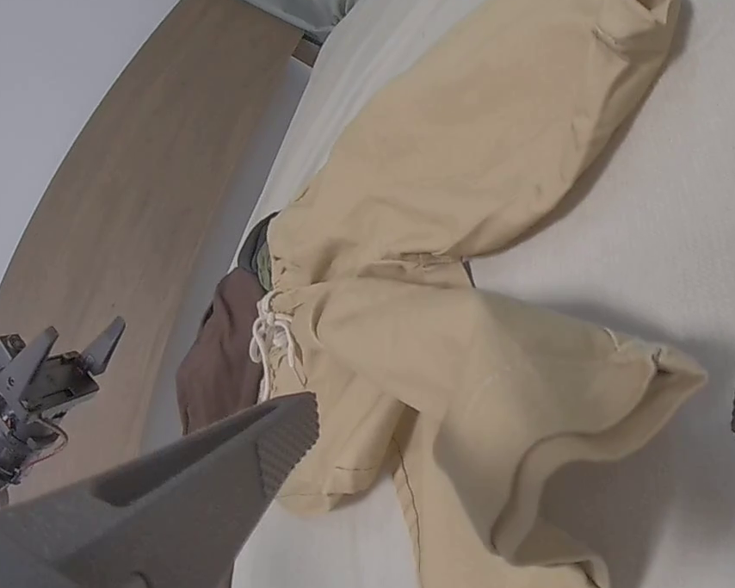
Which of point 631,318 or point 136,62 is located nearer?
point 631,318

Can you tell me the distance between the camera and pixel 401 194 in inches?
11.82

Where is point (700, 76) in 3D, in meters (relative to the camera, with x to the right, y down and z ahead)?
(0.131, -0.084, 0.130)

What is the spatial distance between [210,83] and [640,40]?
50.93 inches

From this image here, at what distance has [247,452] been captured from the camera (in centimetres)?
8.8

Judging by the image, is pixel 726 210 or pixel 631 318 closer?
pixel 726 210

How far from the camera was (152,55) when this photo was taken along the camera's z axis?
1.143 m

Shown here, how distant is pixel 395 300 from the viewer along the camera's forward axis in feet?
0.678

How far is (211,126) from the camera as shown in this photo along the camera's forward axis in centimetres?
117.7

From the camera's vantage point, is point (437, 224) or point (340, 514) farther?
point (340, 514)

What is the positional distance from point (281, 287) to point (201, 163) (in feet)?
2.597

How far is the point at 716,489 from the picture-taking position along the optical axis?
104mm

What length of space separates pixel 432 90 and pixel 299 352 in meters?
0.263

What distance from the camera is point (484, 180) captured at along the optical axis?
0.776ft

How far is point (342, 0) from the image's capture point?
3.955ft

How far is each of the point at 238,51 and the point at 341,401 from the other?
1.248 m

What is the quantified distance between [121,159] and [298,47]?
0.660 meters

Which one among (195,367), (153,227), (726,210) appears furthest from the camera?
(153,227)

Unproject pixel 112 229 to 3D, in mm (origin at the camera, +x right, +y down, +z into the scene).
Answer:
(-602, -119, 1036)

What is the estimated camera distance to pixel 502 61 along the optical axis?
9.69 inches

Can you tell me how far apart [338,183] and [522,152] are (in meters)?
0.238

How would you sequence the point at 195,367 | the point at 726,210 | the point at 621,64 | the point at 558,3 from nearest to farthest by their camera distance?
the point at 726,210 < the point at 621,64 < the point at 558,3 < the point at 195,367

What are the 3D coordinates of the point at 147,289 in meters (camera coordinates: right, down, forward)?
(-0.502, 0.008, 1.041)
